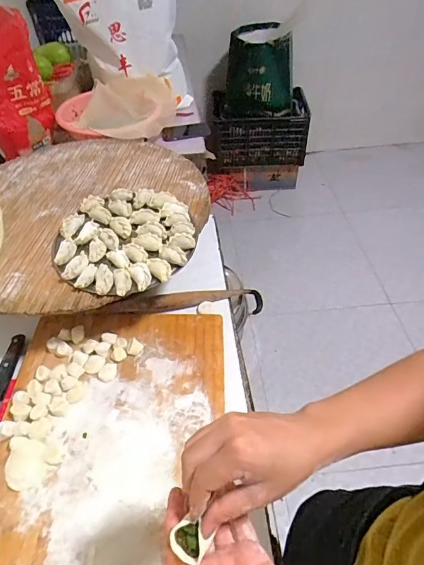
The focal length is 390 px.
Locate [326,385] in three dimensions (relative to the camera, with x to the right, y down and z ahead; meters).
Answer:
(0.407, 0.364, 1.459)

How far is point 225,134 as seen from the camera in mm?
2004

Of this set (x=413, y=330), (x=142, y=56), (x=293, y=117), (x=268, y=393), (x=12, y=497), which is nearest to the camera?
(x=12, y=497)

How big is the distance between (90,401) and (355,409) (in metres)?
0.473

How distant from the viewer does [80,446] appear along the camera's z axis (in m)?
0.646

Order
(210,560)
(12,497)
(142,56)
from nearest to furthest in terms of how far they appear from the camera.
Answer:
(210,560) < (12,497) < (142,56)

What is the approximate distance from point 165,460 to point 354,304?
52.34 inches

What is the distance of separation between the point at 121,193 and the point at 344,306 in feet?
4.070

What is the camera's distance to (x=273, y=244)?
197.3 centimetres

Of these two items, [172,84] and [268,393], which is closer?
[172,84]

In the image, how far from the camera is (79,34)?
3.813ft

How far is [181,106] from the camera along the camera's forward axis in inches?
53.87

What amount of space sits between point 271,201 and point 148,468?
190.6cm

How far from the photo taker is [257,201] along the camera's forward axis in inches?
89.52

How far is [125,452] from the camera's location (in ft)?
2.103

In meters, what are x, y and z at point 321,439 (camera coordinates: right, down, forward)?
(0.091, 0.129, 0.343)

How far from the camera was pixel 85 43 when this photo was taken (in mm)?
1176

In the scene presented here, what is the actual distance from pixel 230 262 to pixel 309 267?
1.246ft

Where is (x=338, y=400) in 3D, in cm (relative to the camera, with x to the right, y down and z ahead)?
(11.6, 10.7, 37.9)

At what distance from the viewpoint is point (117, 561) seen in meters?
0.556

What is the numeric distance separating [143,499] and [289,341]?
3.567ft

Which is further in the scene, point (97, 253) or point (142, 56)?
point (142, 56)

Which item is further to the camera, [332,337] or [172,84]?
[332,337]
